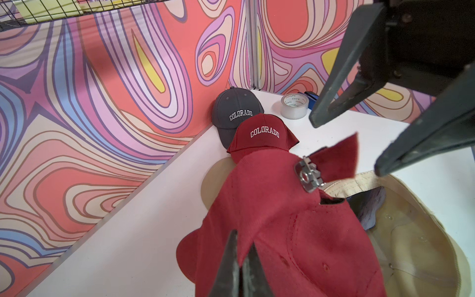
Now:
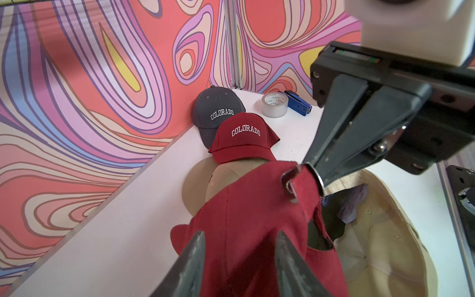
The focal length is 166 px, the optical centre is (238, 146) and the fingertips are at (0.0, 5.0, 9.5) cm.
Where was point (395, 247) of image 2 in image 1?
[420, 249]
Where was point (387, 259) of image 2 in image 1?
[412, 260]
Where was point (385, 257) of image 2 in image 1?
[410, 259]
